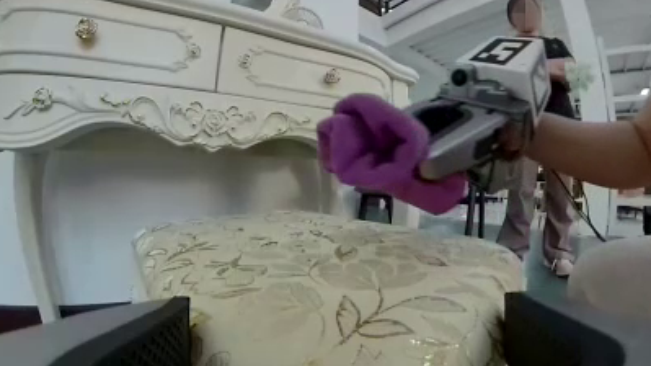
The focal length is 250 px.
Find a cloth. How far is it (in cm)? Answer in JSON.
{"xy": [372, 144], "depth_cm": 13.7}
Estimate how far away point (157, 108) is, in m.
0.287
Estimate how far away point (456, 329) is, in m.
0.083
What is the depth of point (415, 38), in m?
2.996
